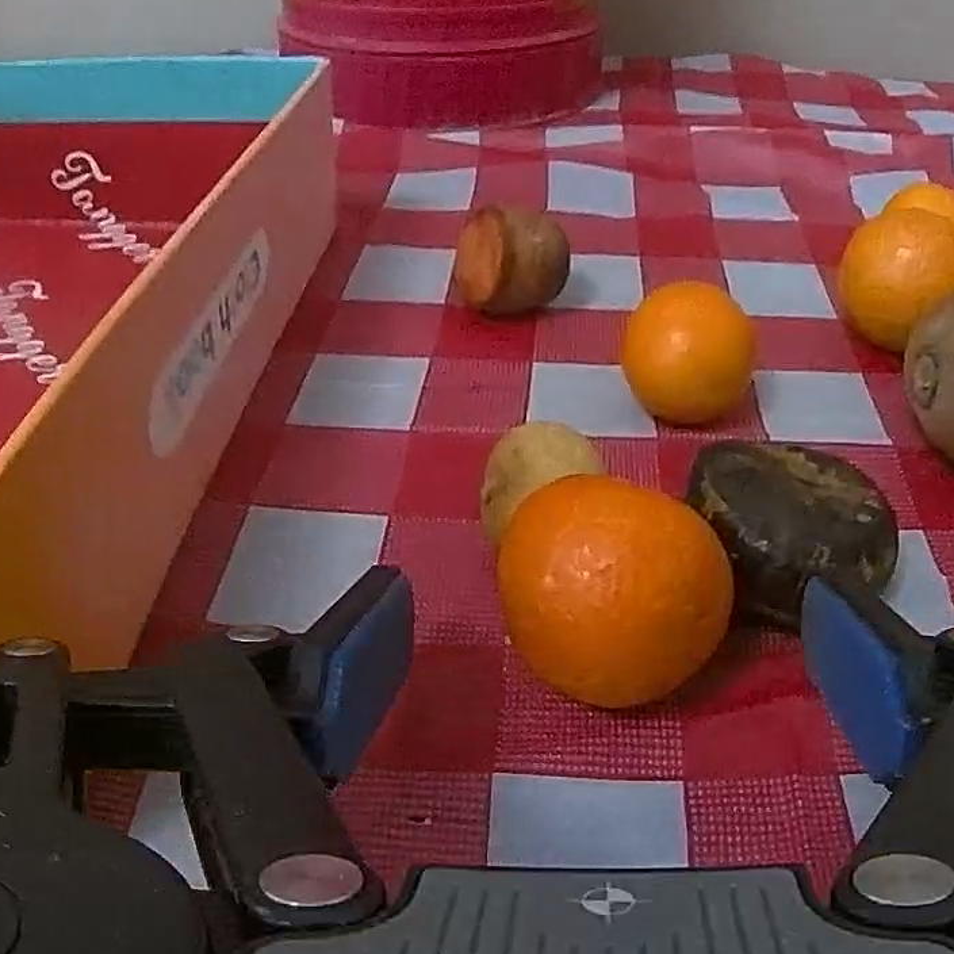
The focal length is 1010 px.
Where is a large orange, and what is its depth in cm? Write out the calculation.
Location: (612, 587)
Edges: (498, 592), (735, 592)
Size in pixels = 735 - 498 = 237 px
Actual size ≈ 3.6 cm
Distance from the camera = focal length · actual size / size in pixels = 1010 · 3.6 / 237 = 15.3 cm
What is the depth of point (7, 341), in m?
0.239
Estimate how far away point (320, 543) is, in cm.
19.0
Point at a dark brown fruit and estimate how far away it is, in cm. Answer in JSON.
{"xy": [799, 525], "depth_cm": 16.9}
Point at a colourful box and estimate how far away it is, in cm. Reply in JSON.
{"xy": [202, 357], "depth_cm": 19.1}
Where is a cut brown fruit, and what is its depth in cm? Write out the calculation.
Location: (513, 257)
Edges: (455, 256), (569, 269)
Size in pixels = √((569 - 455)² + (269 - 256)²) = 115 px
Actual size ≈ 3.1 cm
Distance from the camera = focal length · actual size / size in pixels = 1010 · 3.1 / 115 = 27.2 cm
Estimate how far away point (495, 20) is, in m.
0.382
